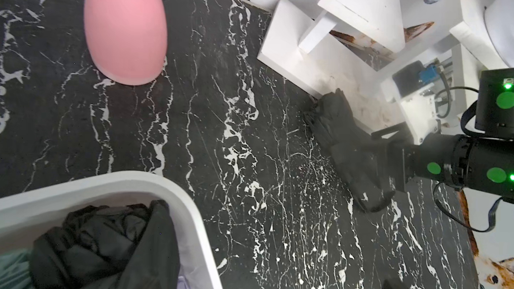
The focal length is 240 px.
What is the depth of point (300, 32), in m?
0.454
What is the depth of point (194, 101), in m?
0.339
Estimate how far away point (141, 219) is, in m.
0.164
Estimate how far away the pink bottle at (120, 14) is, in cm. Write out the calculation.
Real span ≈ 8.1 cm
Edge pixels: (83, 19), (164, 10)
Span in pixels = √((164 − 83)² + (19 − 10)²) = 81 px
Distance from the camera = focal length × real span / span in pixels = 240 × 8.1 / 81 = 24.0 cm
